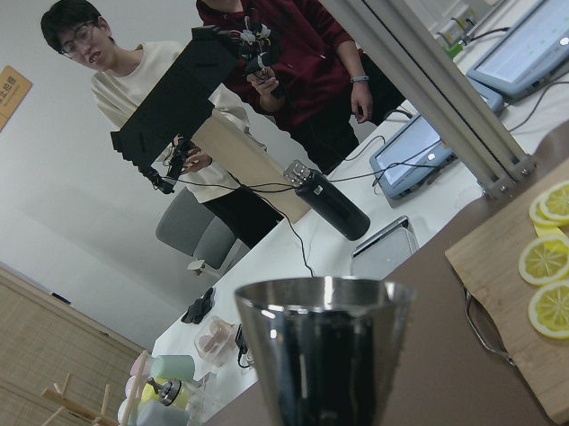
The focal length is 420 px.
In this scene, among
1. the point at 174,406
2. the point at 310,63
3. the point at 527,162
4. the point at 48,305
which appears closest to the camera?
the point at 527,162

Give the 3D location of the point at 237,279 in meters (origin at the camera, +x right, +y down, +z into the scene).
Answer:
(-0.151, 0.213, 1.347)

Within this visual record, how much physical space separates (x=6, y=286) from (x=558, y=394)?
209.1cm

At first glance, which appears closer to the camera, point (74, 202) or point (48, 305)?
point (48, 305)

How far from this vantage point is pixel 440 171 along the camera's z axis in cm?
87.9

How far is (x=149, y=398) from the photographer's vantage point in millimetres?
867

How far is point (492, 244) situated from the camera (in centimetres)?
50.3

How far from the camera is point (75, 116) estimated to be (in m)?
2.329

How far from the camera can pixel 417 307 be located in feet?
1.799

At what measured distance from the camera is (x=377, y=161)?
1056 millimetres

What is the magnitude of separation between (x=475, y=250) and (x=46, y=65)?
7.871 ft

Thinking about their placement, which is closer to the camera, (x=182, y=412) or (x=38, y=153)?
(x=182, y=412)

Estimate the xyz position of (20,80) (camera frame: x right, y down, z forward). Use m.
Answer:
(-1.401, -0.704, 2.213)

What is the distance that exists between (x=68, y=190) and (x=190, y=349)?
1.670 metres

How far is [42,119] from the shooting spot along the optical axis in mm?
2316

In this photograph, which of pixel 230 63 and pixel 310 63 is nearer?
pixel 230 63

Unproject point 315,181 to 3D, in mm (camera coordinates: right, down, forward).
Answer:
(65, -66, 889)

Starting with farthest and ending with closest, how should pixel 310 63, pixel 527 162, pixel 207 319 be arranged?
pixel 310 63
pixel 207 319
pixel 527 162

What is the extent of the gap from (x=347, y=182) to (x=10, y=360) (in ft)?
4.988

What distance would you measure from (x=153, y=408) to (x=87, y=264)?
215.0 cm

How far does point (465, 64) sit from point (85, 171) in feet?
7.073

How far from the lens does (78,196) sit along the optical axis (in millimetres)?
2530

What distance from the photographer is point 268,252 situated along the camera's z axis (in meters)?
1.290
